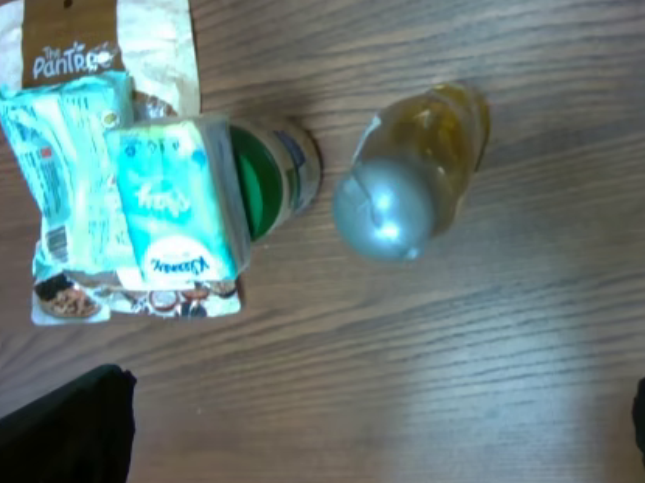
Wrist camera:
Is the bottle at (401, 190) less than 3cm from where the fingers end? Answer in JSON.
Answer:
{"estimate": false}
